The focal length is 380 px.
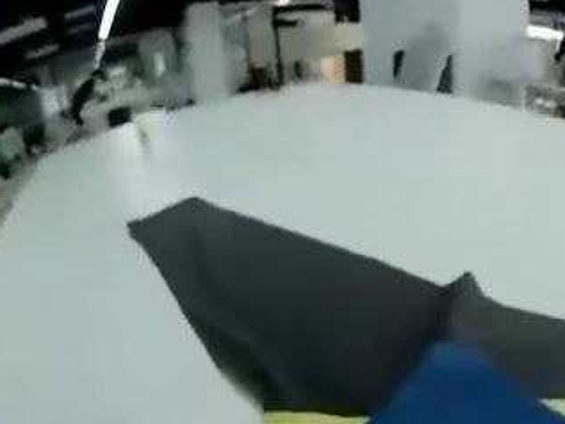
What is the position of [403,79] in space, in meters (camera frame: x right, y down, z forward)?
(0.459, -0.550, 1.400)

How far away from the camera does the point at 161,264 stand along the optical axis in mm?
303

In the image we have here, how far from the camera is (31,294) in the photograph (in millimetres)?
299

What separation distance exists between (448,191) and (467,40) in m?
2.417

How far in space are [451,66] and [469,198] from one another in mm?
2335

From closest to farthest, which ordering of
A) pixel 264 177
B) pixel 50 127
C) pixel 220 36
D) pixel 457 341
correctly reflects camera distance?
pixel 457 341
pixel 264 177
pixel 50 127
pixel 220 36

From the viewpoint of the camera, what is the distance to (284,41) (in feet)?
17.585

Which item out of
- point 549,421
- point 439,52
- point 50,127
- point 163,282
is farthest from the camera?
point 50,127

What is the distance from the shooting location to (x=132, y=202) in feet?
1.549

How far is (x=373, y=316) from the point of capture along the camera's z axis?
20.5 centimetres

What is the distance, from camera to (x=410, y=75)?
135.5cm

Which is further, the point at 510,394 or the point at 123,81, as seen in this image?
the point at 123,81

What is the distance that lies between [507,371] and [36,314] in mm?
345

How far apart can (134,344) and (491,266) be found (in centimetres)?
24.8

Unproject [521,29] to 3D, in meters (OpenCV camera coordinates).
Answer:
(1.801, -1.600, 2.360)

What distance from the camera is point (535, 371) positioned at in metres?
0.142

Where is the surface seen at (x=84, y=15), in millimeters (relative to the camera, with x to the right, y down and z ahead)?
(-2837, -2873, 4271)

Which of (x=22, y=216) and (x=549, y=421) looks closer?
(x=549, y=421)

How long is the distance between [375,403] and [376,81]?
125.42 inches

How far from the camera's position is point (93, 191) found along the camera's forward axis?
0.571 meters

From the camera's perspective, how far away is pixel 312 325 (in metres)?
0.206

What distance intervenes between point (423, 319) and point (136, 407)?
0.166 metres

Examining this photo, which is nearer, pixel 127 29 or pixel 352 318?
pixel 352 318
